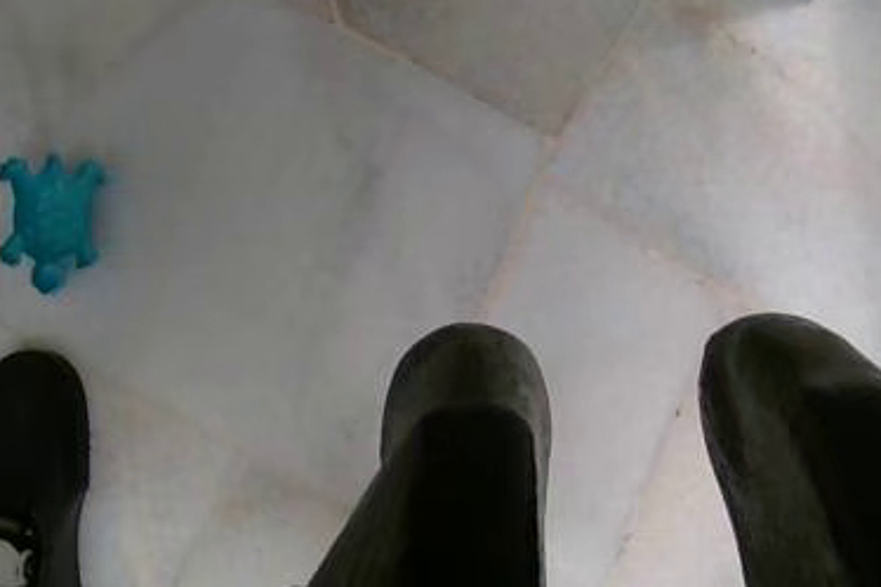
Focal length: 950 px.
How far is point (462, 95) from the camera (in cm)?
64.9
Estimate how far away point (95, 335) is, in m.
0.65
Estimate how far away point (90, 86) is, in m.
0.65
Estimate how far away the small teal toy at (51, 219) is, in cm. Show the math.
True span: about 9.2 cm
Endpoints: (51, 156), (51, 293)
Apparent span = 293 - 156 = 137 px
Depth = focal length * true span / apparent span = 950 * 9.2 / 137 = 63.8 cm
